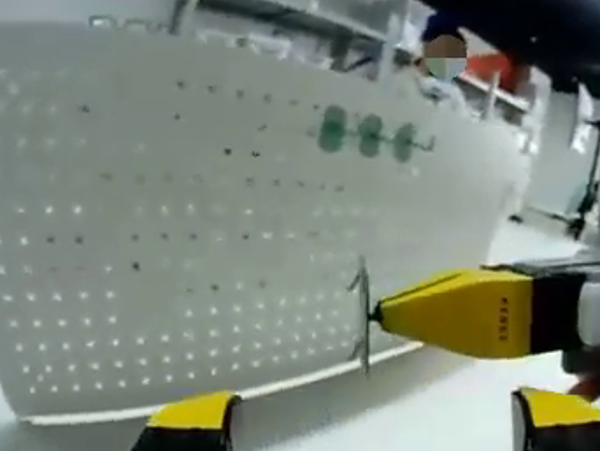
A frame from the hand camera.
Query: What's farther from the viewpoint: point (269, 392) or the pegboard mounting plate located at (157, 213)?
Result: Point (269, 392)
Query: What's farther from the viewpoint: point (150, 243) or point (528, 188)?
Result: Point (528, 188)
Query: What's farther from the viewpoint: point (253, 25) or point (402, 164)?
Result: Point (253, 25)
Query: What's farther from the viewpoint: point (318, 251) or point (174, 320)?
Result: Point (318, 251)
